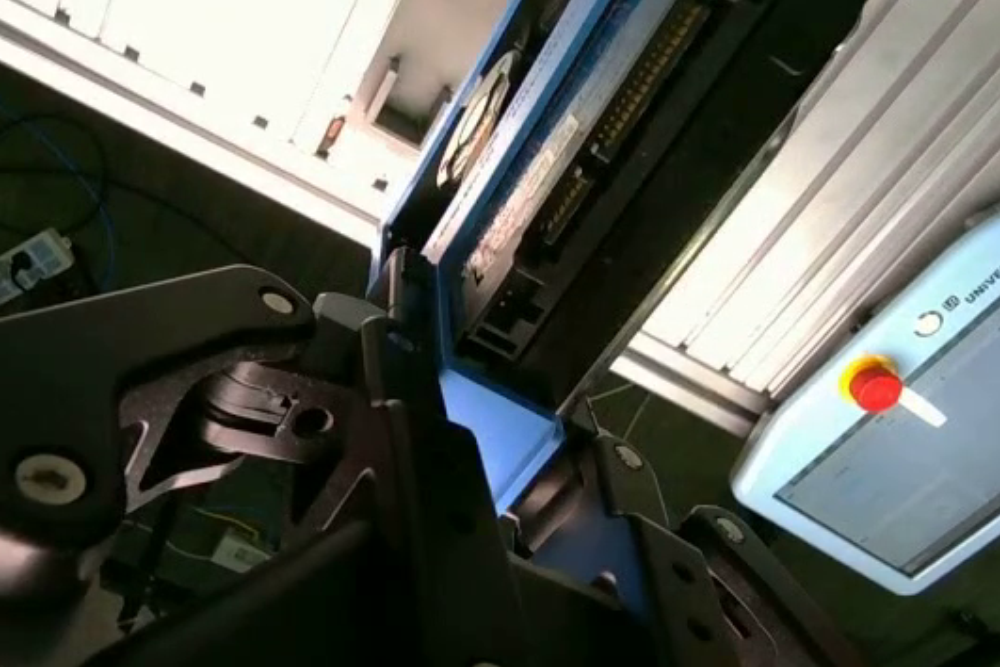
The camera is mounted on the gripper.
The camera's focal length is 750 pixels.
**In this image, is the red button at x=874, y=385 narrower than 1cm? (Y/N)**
N

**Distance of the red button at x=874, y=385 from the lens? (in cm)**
47.7cm

